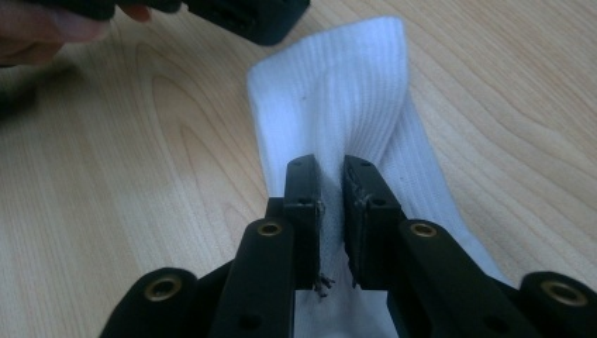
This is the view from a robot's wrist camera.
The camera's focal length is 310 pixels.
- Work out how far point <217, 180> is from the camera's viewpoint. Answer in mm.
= 140
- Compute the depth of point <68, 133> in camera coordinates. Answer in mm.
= 164
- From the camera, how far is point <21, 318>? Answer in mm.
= 133
